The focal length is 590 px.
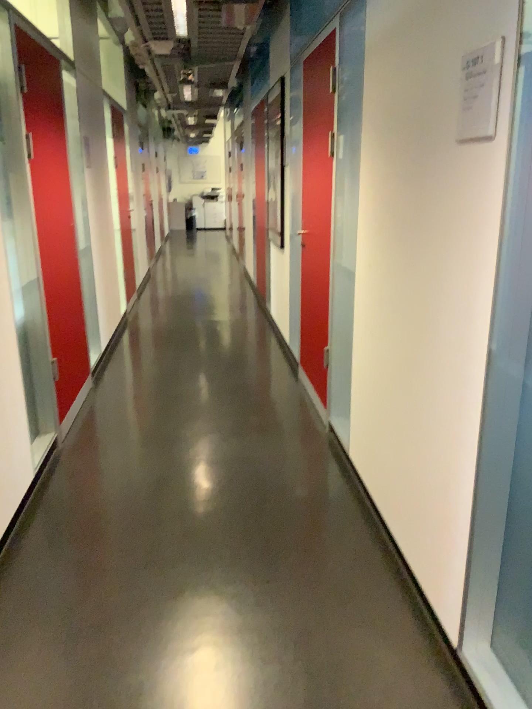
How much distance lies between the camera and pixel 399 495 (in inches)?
88.1

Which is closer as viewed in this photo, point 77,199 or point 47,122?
point 47,122

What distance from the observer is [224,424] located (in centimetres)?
348

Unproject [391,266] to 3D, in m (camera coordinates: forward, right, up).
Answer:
(2.24, 0.48, 0.31)

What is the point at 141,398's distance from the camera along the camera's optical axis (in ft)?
12.8

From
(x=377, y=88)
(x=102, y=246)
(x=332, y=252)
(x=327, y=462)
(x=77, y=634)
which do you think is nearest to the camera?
(x=77, y=634)

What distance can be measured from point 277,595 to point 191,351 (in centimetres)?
300

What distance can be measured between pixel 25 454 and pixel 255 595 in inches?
43.8

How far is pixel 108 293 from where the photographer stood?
4.84 metres

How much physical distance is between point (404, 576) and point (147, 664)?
3.12ft

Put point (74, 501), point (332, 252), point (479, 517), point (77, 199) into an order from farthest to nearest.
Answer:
point (77, 199), point (332, 252), point (74, 501), point (479, 517)

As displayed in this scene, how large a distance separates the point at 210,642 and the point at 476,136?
1647mm

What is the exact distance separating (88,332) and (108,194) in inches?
56.6

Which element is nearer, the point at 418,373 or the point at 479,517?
the point at 479,517

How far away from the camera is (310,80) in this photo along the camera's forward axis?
3623 millimetres

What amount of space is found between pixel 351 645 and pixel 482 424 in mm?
836

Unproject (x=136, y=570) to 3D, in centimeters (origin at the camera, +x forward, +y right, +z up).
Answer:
(219, -48, -83)

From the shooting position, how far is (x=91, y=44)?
449cm

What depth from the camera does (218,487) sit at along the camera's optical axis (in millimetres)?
2762

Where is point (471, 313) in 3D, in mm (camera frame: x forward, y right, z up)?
(1557, 543, 89)

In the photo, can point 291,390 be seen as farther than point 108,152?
No

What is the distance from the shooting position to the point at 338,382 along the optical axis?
3.21 meters

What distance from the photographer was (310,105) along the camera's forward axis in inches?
144
